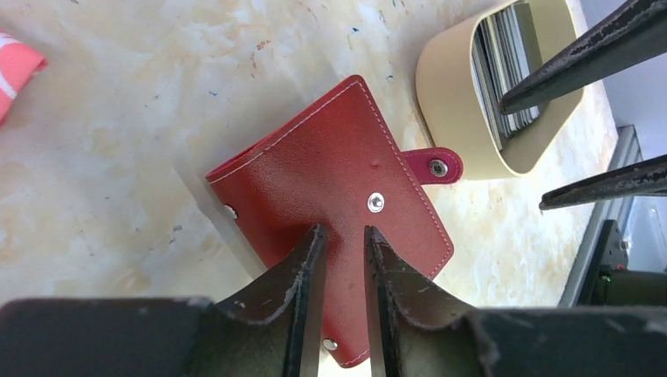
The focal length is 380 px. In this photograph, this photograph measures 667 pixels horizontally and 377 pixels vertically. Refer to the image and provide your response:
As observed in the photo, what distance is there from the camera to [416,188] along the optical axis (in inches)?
6.84

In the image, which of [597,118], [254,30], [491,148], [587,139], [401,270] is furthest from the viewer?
[597,118]

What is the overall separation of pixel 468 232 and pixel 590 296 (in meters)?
0.222

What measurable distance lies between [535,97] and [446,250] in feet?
0.294

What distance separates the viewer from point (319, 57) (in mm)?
191

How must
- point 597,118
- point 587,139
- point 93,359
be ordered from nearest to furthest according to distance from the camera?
point 93,359, point 587,139, point 597,118

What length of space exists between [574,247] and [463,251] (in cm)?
20.9

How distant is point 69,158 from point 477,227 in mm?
246

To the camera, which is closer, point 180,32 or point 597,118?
point 180,32

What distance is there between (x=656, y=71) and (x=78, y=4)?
671 millimetres

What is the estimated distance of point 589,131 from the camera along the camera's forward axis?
1.467 ft

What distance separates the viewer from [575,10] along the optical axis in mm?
451

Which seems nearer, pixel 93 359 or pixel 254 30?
pixel 93 359

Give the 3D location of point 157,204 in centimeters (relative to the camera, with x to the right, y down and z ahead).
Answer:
(-6.4, 0.6, 13.8)

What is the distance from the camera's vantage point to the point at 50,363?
0.099 feet

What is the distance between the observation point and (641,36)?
0.095m

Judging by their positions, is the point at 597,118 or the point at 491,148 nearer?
the point at 491,148

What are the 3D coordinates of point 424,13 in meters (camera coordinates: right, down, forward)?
(0.061, -0.118, 0.251)

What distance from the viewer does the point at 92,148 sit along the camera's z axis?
12.7 centimetres

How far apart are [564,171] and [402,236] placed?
0.303 m

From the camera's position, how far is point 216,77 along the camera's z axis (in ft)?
0.511

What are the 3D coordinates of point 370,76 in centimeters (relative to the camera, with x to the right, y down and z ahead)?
(2.1, -6.4, 21.3)

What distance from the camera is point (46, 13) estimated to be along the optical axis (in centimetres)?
12.1
